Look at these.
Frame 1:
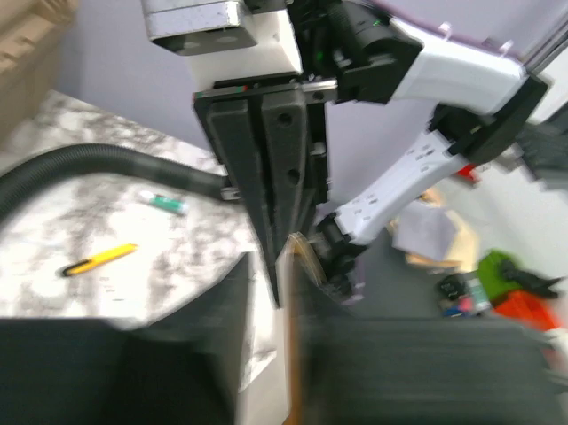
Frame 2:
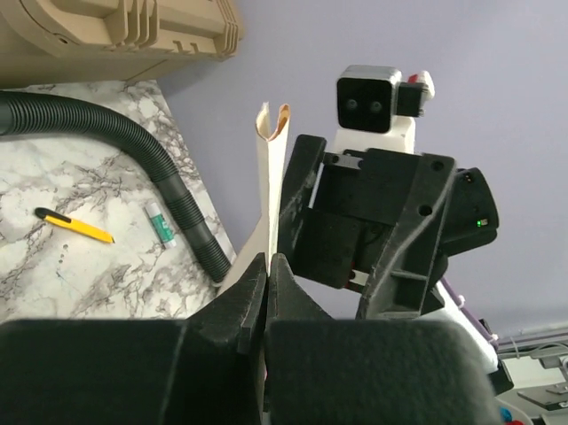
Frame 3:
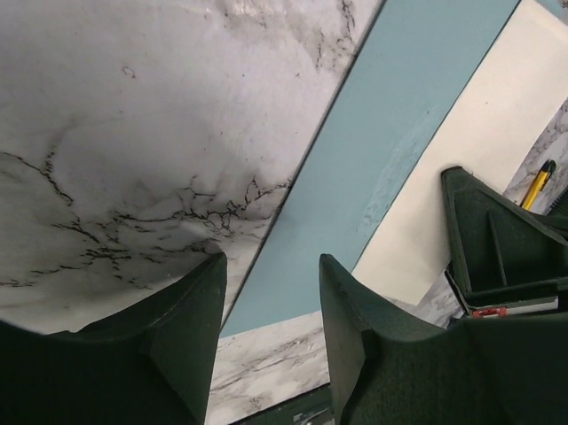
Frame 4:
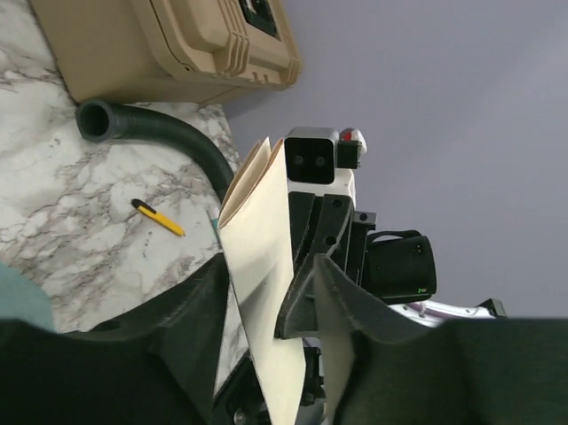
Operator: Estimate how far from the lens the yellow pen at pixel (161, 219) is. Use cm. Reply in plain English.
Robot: 53 centimetres from the camera.
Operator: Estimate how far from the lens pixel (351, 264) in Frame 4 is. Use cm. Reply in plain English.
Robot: Its depth is about 27 centimetres.
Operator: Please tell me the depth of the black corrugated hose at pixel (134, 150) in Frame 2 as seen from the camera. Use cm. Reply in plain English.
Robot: The camera is 56 centimetres from the black corrugated hose at pixel (134, 150) in Frame 2.
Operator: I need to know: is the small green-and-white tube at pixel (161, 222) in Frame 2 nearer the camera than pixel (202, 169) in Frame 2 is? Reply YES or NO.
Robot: YES
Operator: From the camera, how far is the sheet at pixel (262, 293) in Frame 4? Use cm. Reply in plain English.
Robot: It's about 16 centimetres away.
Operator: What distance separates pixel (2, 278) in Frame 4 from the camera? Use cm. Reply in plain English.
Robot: About 31 centimetres.
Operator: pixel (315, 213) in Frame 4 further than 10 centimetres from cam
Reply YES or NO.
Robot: YES
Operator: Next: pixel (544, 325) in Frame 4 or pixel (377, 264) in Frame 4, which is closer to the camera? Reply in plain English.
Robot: Pixel (544, 325) in Frame 4, by the look of it.
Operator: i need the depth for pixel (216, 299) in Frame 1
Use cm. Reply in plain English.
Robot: Estimated at 9 centimetres.
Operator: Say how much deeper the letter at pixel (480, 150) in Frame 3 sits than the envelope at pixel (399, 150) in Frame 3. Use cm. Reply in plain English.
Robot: Depth difference is 3 centimetres.
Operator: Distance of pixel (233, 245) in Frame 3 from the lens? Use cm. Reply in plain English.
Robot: Pixel (233, 245) in Frame 3 sits about 15 centimetres away.
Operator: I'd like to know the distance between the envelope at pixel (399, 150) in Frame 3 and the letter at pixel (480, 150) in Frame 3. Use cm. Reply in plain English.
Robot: I'd say 7 centimetres.
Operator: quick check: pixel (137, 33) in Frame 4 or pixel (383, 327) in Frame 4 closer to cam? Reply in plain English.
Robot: Pixel (383, 327) in Frame 4, it seems.
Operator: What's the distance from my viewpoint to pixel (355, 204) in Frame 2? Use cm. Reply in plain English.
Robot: I'd say 24 centimetres.
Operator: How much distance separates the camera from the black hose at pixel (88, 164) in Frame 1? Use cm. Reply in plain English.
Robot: The camera is 56 centimetres from the black hose at pixel (88, 164) in Frame 1.
